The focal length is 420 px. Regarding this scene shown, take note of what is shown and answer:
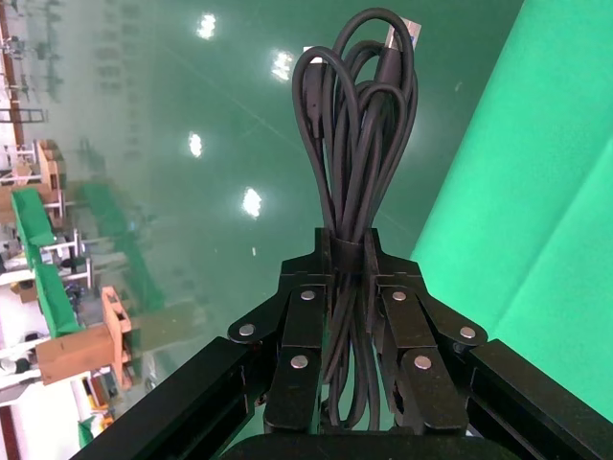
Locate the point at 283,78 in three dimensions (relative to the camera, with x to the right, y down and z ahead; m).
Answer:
(-0.033, -0.217, 0.598)

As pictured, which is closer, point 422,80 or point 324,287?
point 324,287

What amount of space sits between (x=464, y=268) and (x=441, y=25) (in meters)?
0.242

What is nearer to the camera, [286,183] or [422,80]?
[422,80]

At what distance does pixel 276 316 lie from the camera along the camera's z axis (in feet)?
0.378

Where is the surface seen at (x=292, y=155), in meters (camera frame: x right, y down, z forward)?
(-0.020, -0.110, 0.624)

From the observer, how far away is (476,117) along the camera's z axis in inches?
15.26

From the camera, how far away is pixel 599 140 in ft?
1.042

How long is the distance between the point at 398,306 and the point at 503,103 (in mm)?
322

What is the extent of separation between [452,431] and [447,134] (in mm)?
381

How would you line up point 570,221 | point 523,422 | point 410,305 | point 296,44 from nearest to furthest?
point 523,422
point 410,305
point 570,221
point 296,44

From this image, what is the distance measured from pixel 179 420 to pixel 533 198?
0.368 m

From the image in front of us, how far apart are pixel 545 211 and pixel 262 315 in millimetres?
332

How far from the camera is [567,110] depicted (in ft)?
1.083

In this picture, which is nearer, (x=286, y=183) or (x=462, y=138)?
(x=462, y=138)

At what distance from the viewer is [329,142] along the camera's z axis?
15.2 cm

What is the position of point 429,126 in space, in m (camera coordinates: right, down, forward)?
(0.127, -0.107, 0.425)

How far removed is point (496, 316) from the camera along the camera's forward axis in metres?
0.414

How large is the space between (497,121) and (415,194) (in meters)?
0.117

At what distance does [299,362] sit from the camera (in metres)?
0.093

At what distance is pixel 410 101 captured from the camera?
149mm

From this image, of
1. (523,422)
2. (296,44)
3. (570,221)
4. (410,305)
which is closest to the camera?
(523,422)

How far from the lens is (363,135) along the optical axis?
146 millimetres
